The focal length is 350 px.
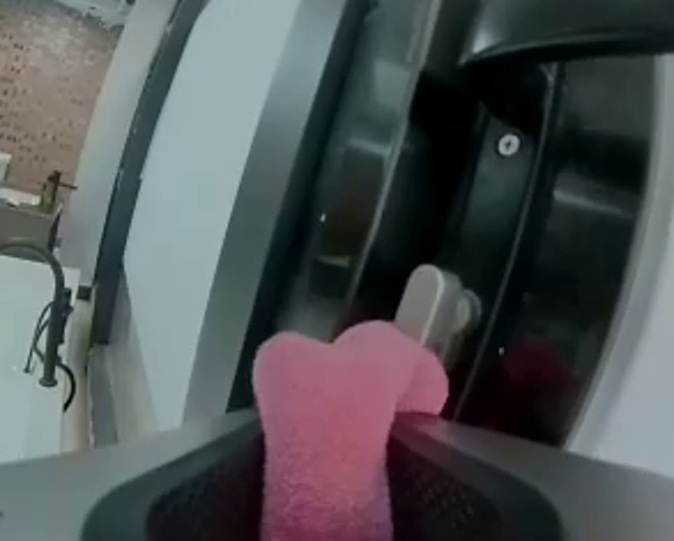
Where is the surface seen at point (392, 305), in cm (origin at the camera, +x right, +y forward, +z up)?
(2.2, 13.5, -1.4)

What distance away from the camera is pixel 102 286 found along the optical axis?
1.48 m

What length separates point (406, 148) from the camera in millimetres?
123

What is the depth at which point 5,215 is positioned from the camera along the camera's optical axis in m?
1.08

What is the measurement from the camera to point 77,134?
2.43 metres

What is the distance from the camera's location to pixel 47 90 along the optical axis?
7.088ft

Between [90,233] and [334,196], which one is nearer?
[334,196]

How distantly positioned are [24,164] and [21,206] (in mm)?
1817

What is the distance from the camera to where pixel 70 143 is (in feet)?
7.95

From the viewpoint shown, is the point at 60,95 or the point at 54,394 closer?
the point at 54,394

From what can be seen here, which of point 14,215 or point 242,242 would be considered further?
point 14,215

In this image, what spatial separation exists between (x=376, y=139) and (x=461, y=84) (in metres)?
0.04

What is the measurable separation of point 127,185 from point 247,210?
1.55 metres

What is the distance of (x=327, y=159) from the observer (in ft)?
0.50

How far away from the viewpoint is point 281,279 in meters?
0.16

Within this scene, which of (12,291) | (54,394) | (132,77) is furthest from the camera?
(132,77)

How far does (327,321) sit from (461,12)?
0.14m

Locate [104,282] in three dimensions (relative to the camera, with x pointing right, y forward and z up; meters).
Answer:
(-1.106, 1.484, -0.073)

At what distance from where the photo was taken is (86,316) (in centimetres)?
183.5

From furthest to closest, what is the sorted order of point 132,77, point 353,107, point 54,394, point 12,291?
point 132,77
point 12,291
point 54,394
point 353,107

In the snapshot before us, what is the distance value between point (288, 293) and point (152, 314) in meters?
0.77

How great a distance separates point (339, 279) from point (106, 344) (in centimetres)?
179.2

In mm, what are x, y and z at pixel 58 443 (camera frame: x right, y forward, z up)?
(-501, 506, -326)
